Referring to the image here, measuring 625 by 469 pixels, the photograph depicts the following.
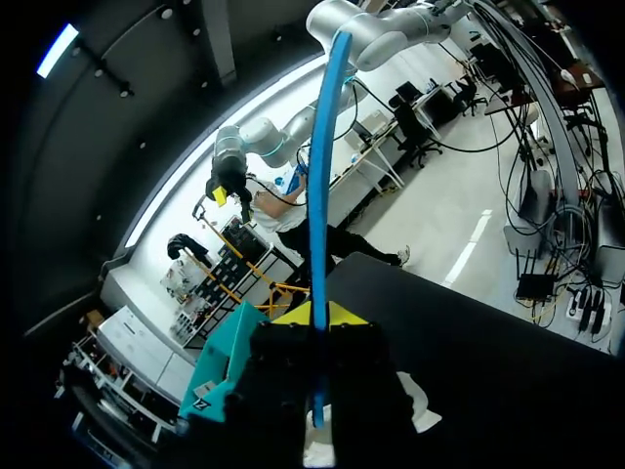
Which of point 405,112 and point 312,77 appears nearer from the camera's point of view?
point 405,112

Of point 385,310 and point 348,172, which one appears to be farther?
point 348,172

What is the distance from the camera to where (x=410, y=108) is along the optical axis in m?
2.498

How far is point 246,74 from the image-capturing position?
8.057 ft

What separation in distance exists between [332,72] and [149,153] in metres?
3.595

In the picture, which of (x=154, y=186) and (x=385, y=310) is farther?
(x=154, y=186)

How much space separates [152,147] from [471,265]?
13.347ft

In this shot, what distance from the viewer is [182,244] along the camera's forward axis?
216.9cm

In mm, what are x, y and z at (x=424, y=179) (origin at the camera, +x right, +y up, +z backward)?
(1413, 656, -2477)

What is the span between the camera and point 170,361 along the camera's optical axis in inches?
78.74

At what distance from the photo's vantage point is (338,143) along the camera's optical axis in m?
3.267

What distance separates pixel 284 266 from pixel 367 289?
286.0cm

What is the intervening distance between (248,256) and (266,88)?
98.89 inches

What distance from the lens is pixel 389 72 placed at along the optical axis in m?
3.278

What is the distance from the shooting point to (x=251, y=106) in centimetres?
261.3

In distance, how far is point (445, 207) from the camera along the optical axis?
1716 mm

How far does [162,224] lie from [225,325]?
3.087m

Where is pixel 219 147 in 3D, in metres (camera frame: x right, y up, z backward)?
(-0.292, 0.234, -0.514)

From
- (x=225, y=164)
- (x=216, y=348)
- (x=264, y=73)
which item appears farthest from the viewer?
(x=264, y=73)

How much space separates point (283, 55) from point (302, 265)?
11.845ft

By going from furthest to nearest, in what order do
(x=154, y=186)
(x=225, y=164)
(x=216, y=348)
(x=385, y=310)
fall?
1. (x=154, y=186)
2. (x=216, y=348)
3. (x=225, y=164)
4. (x=385, y=310)

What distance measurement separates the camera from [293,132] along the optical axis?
0.664 m

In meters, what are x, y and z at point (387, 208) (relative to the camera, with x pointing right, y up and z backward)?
(0.932, 0.265, -2.734)
